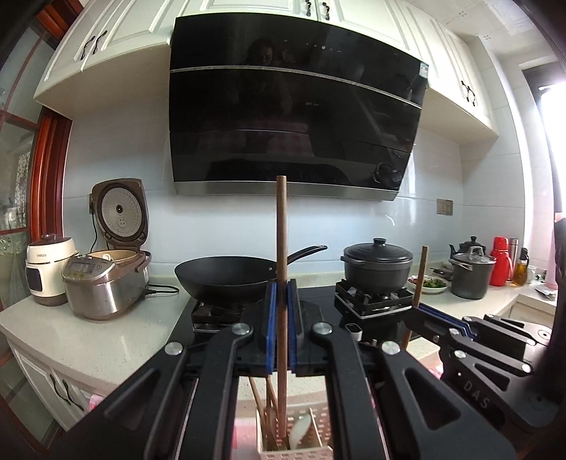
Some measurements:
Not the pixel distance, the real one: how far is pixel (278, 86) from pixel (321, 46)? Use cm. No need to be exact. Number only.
20
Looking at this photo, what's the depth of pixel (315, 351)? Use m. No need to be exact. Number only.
0.07
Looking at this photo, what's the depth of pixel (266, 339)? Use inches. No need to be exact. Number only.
3
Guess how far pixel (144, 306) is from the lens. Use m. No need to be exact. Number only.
0.60
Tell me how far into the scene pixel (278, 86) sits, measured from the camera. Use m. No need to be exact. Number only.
0.56
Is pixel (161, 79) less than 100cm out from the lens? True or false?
true
